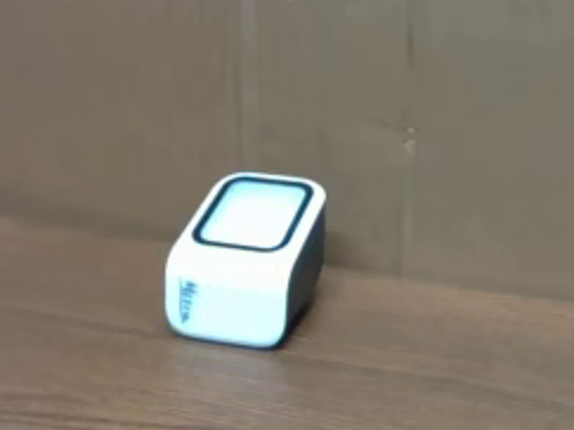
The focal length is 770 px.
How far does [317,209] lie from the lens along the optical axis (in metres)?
0.573

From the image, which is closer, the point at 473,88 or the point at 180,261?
the point at 180,261

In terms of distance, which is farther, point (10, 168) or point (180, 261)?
point (10, 168)

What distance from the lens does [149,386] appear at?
1.636ft

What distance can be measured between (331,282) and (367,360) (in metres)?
0.138

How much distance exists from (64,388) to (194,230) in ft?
0.463

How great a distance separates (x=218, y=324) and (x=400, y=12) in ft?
0.905

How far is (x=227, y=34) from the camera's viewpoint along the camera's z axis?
672 millimetres

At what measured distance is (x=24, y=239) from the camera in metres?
0.751

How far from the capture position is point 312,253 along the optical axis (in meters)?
0.579

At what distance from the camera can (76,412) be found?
472mm

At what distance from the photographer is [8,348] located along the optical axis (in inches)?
21.79

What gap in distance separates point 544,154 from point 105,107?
39.9 cm

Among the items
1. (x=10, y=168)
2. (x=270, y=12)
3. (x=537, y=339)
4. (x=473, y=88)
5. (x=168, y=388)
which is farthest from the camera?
(x=10, y=168)

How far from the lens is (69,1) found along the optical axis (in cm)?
72.8

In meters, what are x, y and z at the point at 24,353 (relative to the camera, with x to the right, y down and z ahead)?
(-0.174, 0.095, 0.545)

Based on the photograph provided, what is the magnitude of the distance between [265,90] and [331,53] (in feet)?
0.225

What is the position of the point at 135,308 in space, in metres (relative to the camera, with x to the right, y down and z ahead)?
(-0.112, 0.072, 0.607)

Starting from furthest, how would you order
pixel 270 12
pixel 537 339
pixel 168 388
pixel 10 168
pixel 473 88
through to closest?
1. pixel 10 168
2. pixel 270 12
3. pixel 473 88
4. pixel 537 339
5. pixel 168 388

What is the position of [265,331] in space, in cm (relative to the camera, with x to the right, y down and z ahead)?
(-1.3, 8.1, 53.5)

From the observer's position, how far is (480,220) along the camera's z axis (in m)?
0.623

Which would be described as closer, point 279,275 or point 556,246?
point 279,275

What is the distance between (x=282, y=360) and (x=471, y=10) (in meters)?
0.296
